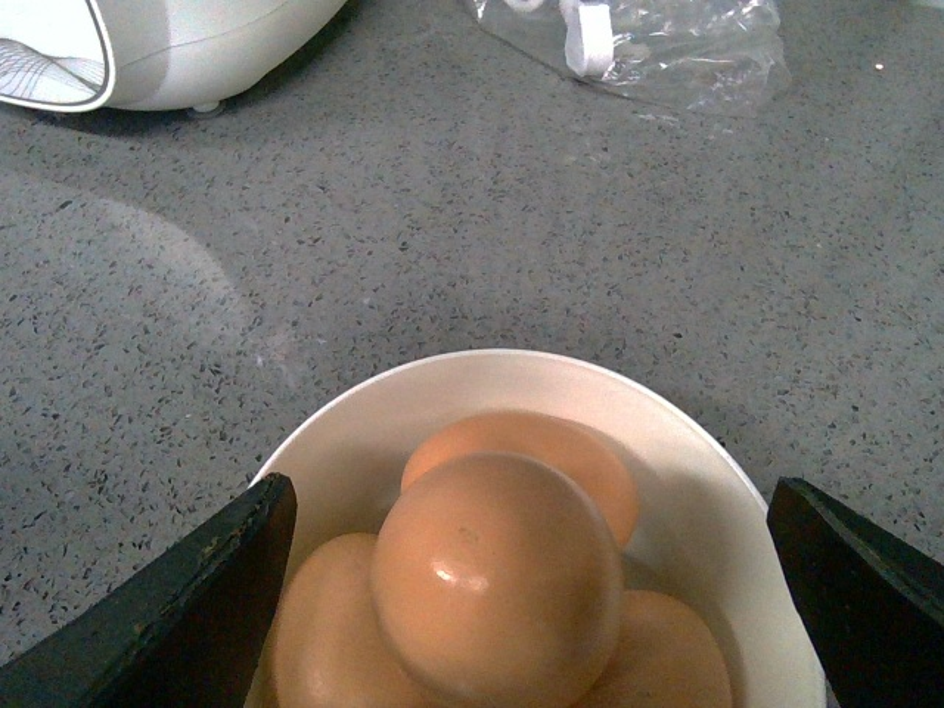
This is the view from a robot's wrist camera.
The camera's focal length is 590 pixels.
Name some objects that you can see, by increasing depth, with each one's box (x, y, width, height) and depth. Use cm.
brown egg: [372, 453, 250, 255]; 8.1 cm
brown egg: [271, 534, 166, 174]; 11.3 cm
brown egg: [572, 590, 161, 118]; 11.3 cm
brown egg: [401, 410, 238, 137]; 13.7 cm
white plastic appliance: [0, 0, 345, 112]; 21.6 cm
clear plastic bag: [466, 0, 323, 115]; 28.3 cm

